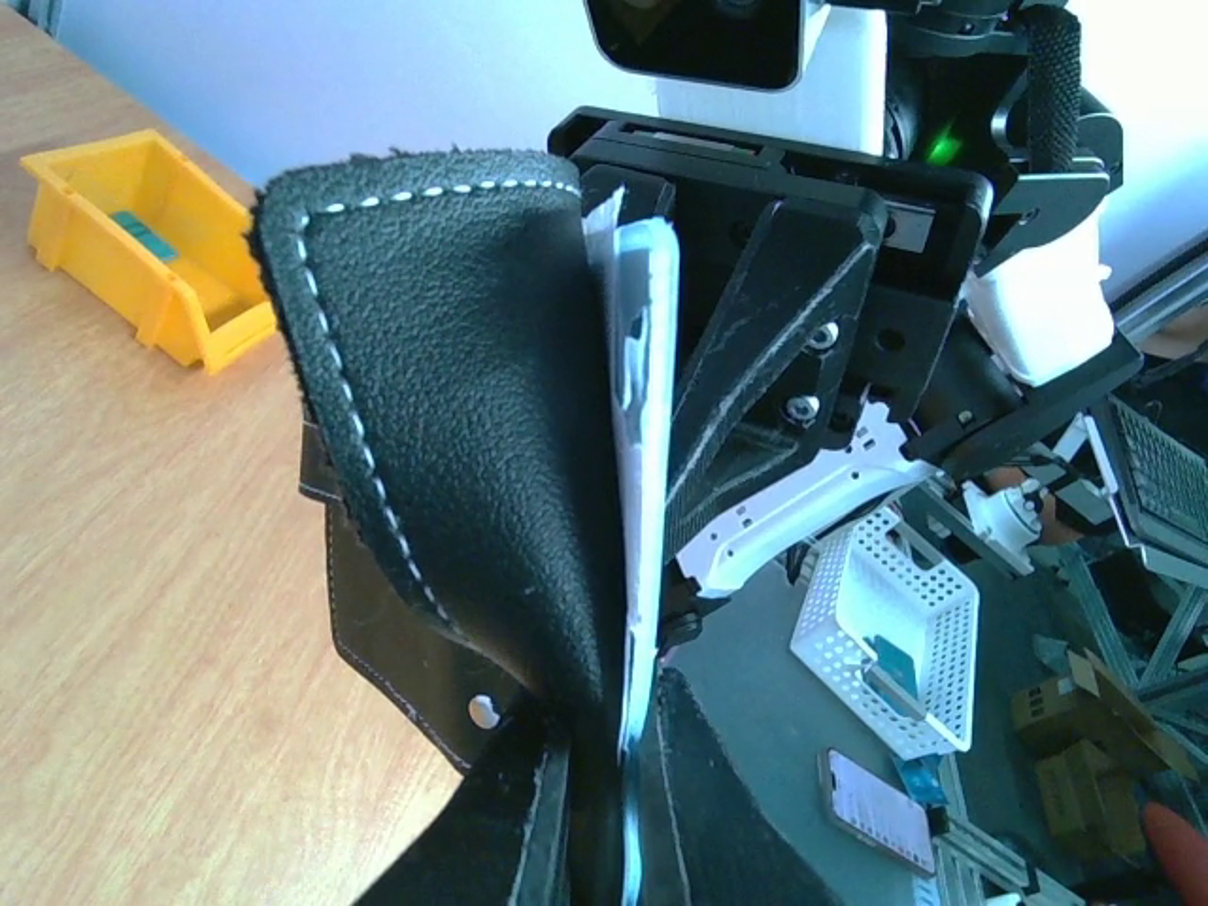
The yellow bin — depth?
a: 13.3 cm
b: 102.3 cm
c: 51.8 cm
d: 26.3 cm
c
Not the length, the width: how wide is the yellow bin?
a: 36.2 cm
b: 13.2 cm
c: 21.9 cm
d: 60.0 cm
b
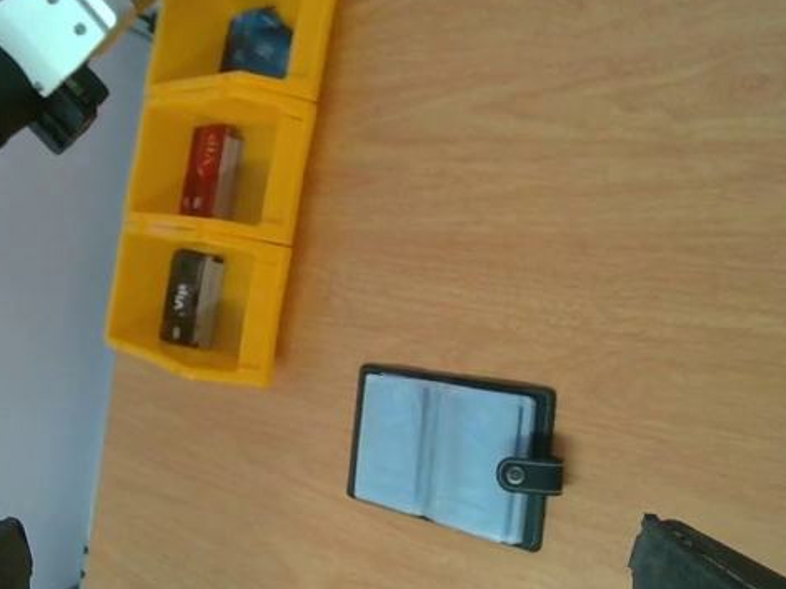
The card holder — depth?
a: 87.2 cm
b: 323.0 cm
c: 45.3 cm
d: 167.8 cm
c
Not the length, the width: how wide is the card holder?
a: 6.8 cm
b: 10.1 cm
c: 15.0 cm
b
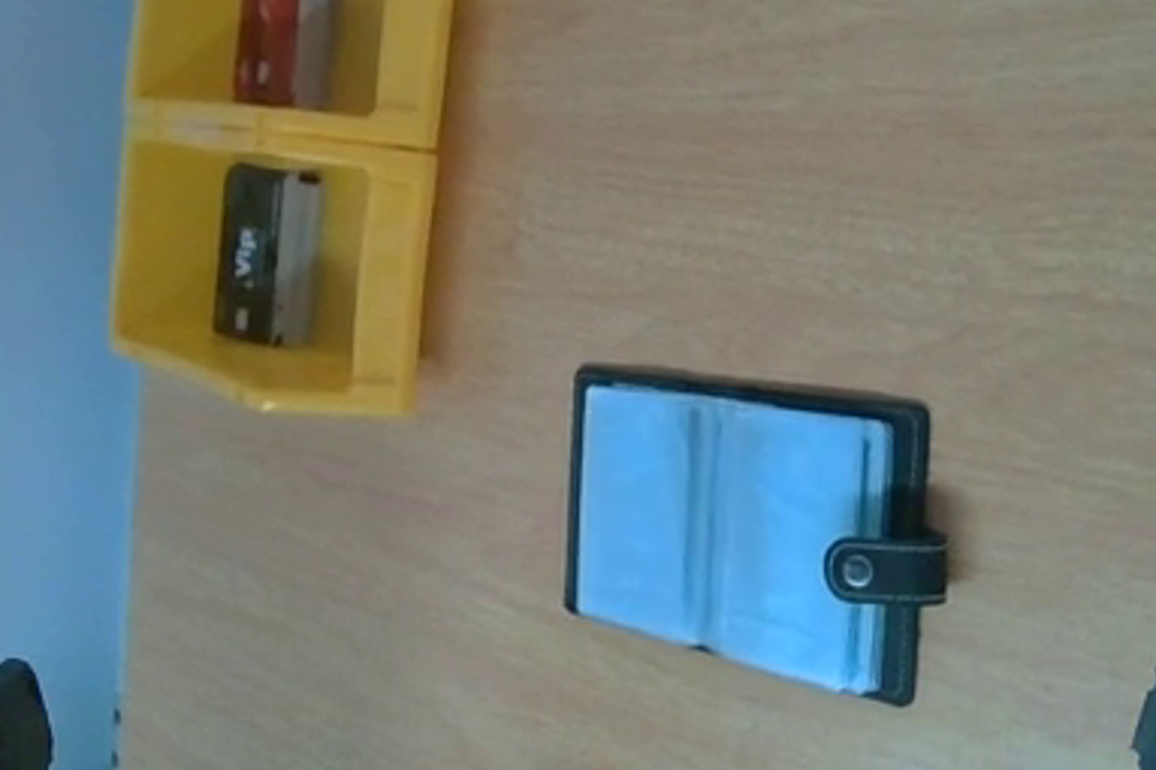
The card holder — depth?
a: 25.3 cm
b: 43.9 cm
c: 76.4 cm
b
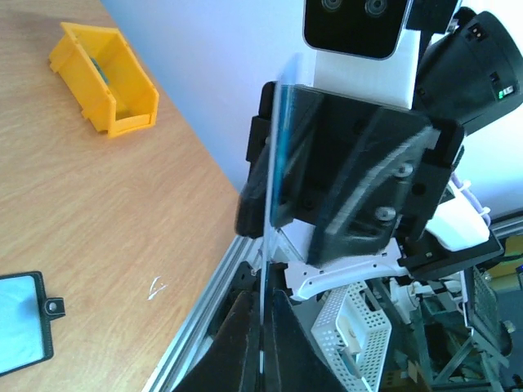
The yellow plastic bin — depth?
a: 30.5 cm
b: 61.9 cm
b
